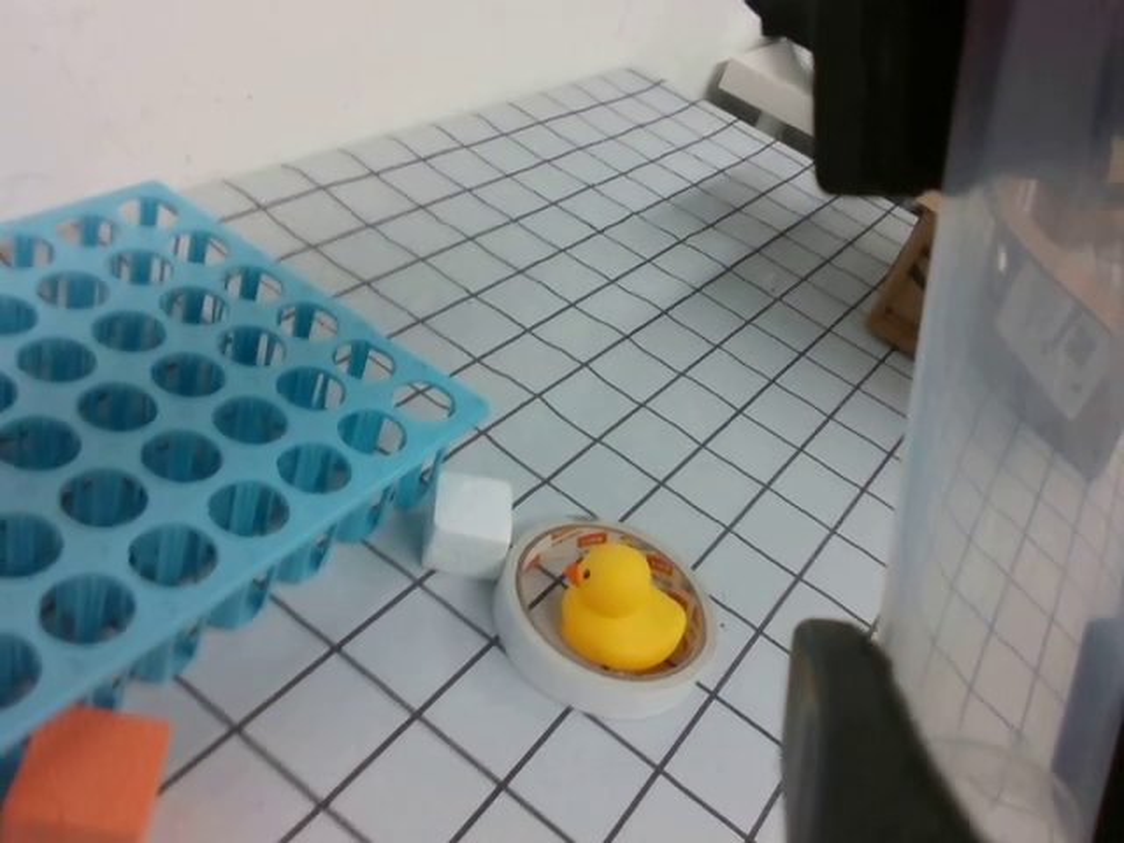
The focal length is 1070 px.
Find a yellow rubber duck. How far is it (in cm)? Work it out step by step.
Position in the image: (622, 624)
Endpoints: (576, 562), (654, 665)
Size in the image = √((654 - 576)² + (665 - 562)²) = 129 px
True size ≈ 5.0 cm
Depth = focal length · true size / size in the image = 1070 · 5.0 / 129 = 41.5 cm
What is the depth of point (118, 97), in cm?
54.7
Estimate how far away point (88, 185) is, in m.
0.563
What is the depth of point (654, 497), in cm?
52.6
